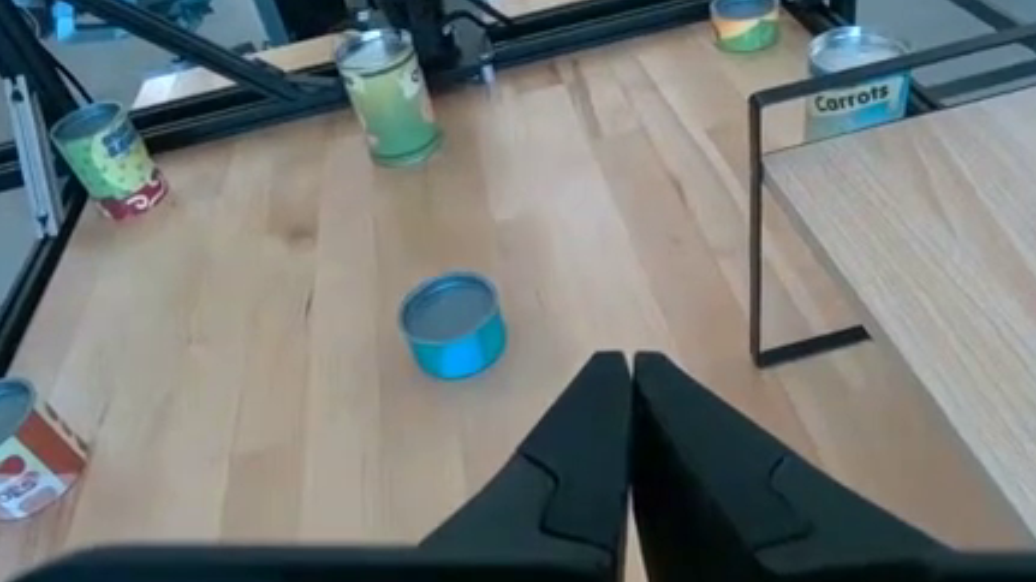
**Give me a length estimate for the green-labelled can at 373,58. I need it in m. Leave out the unit.**
0.117

**How wide is the green-labelled can at 373,58, so I know how far to open the claw? I need it in m. Leave out the unit.**
0.063

**The teal can at 448,316 width? I need it in m. Leave out the unit.**
0.062

**Quick one: depth of the teal can at 448,316? I need it in m. Leave out the unit.**
0.500

**Tell me the distance between the green-labelled can at 373,58 and the red-labelled can at 6,448. I need it in m. Leave out the unit.**
0.373

